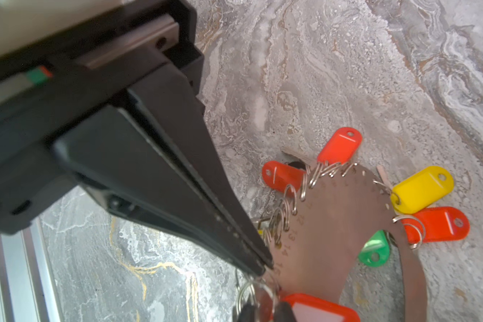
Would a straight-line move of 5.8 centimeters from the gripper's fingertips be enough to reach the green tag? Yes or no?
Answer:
no
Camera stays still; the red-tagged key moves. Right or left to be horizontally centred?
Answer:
left
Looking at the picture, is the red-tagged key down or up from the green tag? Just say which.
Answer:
down
